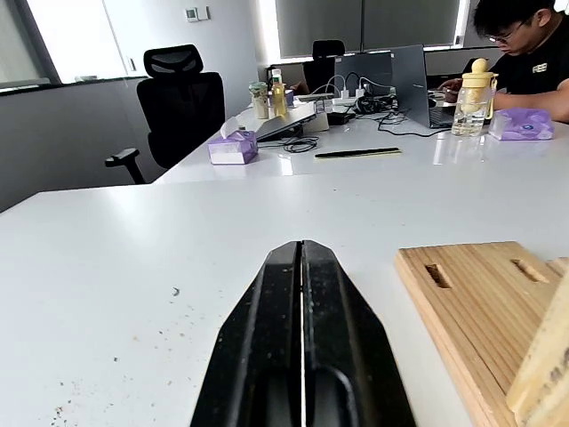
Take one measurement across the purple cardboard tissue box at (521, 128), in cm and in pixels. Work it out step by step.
True size ≈ 8.4 cm
Endpoints: (521, 108), (521, 140)
Size in pixels = 140 − 108 = 32 px
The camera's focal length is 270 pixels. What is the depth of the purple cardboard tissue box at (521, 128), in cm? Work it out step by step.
Distance from the camera = focal length × true size ÷ size in pixels = 270 × 8.4 ÷ 32 = 70.9 cm
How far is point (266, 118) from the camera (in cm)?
123.2
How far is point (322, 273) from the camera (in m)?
0.07
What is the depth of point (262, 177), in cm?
61.4
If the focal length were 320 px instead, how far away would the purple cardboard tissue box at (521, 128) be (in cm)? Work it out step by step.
Distance from the camera = focal length × true size ÷ size in pixels = 320 × 8.4 ÷ 32 = 84.0 cm
